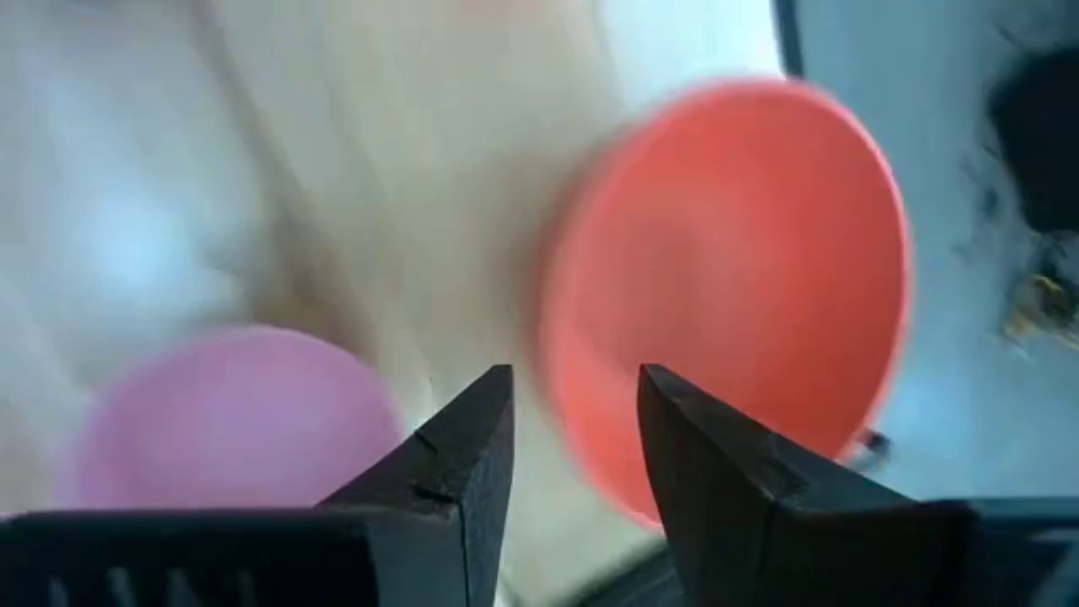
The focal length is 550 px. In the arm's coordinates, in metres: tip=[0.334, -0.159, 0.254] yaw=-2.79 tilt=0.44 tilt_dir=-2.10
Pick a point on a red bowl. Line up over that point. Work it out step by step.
Red bowl: at (725, 289)
Spot straight below the gripper: (461, 327)
Gap right in the picture ≈ 0.117 m
Gap up in the picture ≈ 0.014 m
Picture right, in the arm's axes = (cos(yaw), sin(yaw)) = (cos(-2.79), sin(-2.79)) = (-0.939, -0.344)
Picture up, in the arm's axes = (-sin(yaw), cos(yaw)) = (0.344, -0.939)
Move = gap right × picture right + gap up × picture up = 0.117 × (-0.939, -0.344) + 0.014 × (0.344, -0.939) = (-0.105, -0.053) m
Target = tip + move = (0.334, -0.159) + (-0.105, -0.053) = (0.229, -0.212) m
Distance to move = √((-0.105)² + (-0.053)²) = 0.118 m
Lined up already (within 0.02 m)? 0.118 ≥ 0.02, so no
